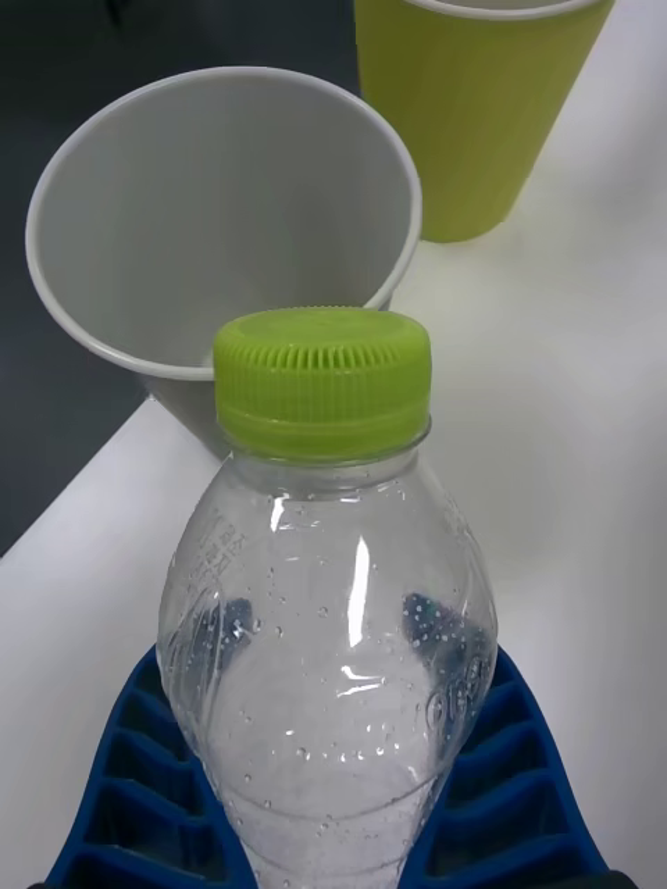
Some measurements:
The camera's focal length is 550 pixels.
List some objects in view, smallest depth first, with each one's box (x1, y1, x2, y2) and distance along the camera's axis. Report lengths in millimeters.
- white paper cup: [26, 68, 421, 453], 378 mm
- yellow-green paper cup: [356, 0, 613, 242], 383 mm

